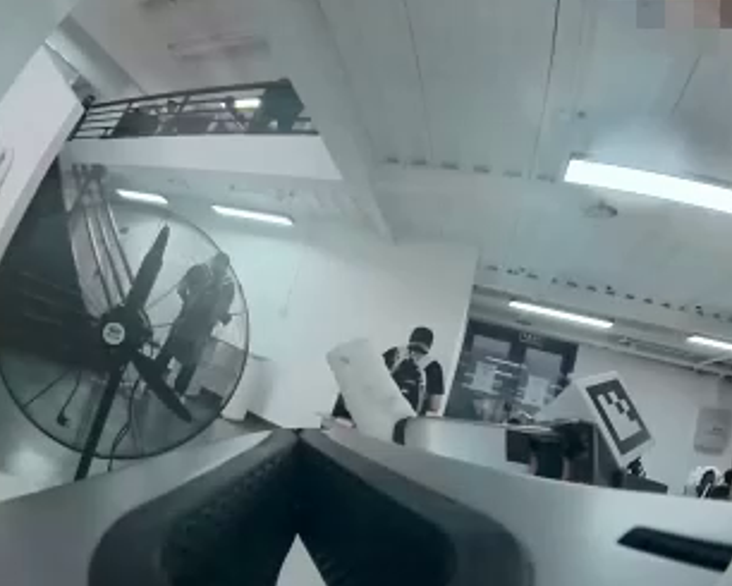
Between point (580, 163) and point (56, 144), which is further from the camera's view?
point (56, 144)

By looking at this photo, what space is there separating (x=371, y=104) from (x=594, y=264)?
2.76 meters

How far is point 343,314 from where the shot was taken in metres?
3.78

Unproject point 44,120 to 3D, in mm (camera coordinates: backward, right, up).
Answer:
(-2002, -2596, 1380)

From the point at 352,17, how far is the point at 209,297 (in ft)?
5.40

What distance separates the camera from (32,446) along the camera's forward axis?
183.6cm

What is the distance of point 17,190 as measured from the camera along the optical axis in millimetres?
1786

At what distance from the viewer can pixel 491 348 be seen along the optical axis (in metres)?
5.45

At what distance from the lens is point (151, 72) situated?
435.4 centimetres

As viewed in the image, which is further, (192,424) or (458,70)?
(458,70)

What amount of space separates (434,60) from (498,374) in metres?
4.63

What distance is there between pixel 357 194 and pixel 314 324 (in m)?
1.47

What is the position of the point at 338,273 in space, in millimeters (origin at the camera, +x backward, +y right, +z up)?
(-3905, -292, 204)

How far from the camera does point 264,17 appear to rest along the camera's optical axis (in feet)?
4.70

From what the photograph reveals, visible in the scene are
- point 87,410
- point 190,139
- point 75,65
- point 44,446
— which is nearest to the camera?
point 87,410

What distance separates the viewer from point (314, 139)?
3.02m

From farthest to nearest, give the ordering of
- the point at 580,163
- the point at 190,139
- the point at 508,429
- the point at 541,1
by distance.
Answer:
1. the point at 190,139
2. the point at 580,163
3. the point at 541,1
4. the point at 508,429

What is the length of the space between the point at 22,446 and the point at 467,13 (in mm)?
3825

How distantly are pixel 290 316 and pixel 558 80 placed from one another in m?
3.18

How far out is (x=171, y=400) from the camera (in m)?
0.97

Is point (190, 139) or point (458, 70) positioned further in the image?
point (190, 139)

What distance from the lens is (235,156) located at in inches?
125.19

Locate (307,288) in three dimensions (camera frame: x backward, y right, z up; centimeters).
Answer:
(-390.6, -63.2, 4.6)
